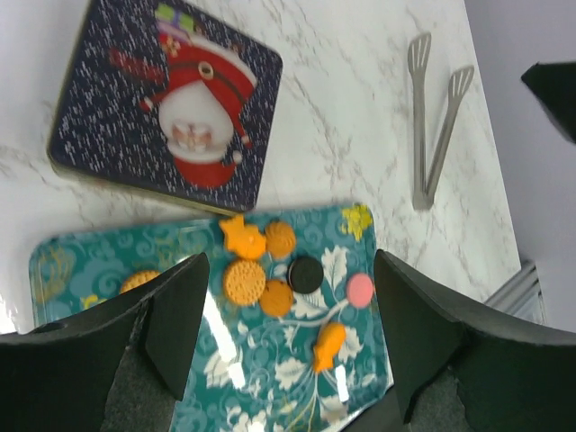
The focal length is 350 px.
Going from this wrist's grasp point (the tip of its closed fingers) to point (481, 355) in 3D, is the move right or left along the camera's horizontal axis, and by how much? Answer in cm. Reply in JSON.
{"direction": "right", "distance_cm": 3.5}

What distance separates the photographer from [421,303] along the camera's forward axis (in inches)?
3.64

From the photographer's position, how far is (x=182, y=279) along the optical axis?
0.387 ft

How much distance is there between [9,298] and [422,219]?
0.518 meters

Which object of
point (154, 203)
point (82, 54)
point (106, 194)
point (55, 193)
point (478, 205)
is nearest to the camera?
point (82, 54)

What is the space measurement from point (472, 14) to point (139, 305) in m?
0.830

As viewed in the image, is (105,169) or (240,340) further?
(240,340)

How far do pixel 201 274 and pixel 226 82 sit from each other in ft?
0.751

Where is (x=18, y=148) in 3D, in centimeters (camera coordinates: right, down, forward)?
(-22.3, -5.6, 28.3)

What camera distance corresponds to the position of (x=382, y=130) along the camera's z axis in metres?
0.517

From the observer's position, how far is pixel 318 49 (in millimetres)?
458

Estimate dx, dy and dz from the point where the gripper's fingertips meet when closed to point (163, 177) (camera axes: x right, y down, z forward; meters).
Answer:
(-0.104, -0.051, 0.136)

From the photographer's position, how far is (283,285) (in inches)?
15.76

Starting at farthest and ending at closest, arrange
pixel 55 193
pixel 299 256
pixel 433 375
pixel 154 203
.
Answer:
pixel 299 256, pixel 154 203, pixel 55 193, pixel 433 375

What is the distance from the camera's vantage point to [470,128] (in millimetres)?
645

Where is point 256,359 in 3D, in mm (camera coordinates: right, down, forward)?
(-40, 156, 385)

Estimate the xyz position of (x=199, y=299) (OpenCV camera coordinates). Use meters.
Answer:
(-0.037, 0.032, 0.139)

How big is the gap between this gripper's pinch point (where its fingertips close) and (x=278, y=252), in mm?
249

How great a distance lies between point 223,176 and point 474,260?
518mm

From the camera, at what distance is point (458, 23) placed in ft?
2.106

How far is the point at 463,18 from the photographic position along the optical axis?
0.650m

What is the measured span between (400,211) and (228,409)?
0.351 metres

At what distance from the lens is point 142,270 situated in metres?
0.326

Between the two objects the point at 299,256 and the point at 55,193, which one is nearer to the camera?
the point at 55,193

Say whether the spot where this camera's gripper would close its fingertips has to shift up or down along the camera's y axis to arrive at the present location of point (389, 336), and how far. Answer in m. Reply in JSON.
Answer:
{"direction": "down", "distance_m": 0.024}

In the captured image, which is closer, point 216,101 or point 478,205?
point 216,101

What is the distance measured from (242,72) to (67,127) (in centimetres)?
15.5
